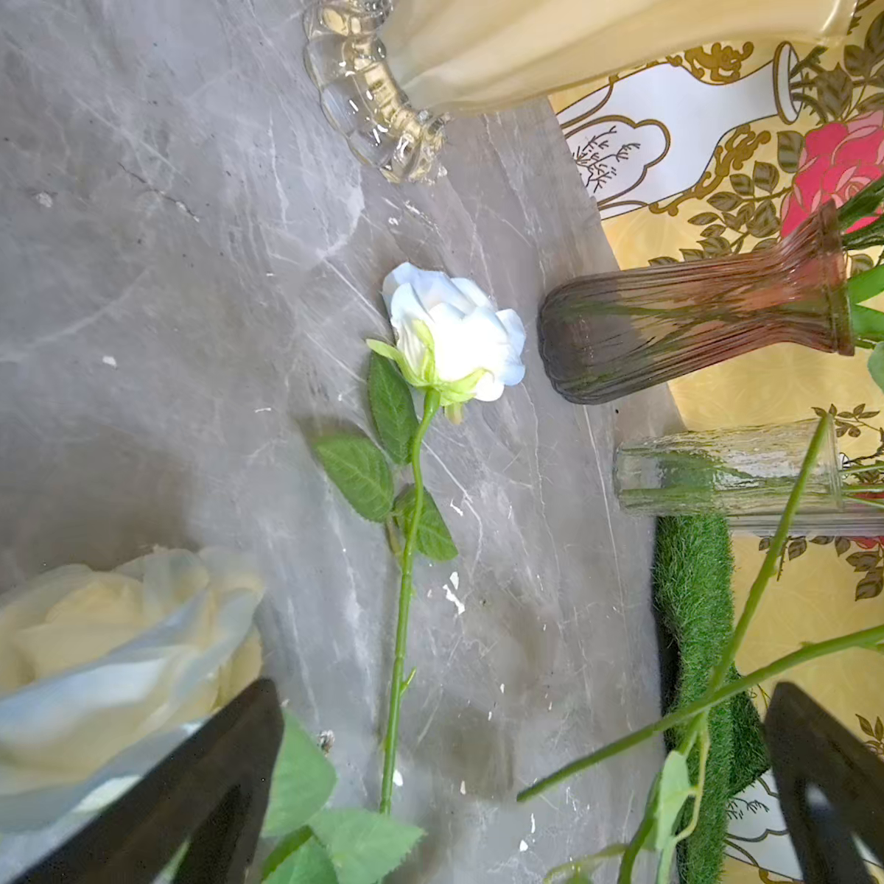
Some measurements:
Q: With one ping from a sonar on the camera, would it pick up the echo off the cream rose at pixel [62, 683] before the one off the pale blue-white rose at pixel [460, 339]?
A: yes
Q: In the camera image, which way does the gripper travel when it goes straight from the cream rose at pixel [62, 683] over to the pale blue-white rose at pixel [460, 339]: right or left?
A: right
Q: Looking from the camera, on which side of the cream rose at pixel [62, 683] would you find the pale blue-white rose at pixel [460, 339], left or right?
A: right
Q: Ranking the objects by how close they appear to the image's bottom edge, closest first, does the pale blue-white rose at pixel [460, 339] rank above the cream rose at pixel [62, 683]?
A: no
